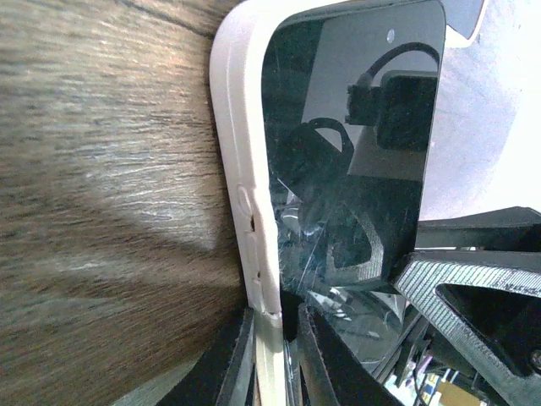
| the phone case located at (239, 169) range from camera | 6.9 centimetres |
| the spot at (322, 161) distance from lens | 8.6 centimetres |
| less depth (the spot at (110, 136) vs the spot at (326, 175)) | the spot at (110, 136) |
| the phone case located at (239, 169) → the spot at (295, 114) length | 1.8 centimetres |
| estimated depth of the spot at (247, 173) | 6.9 centimetres |
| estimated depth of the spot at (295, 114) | 7.4 centimetres |
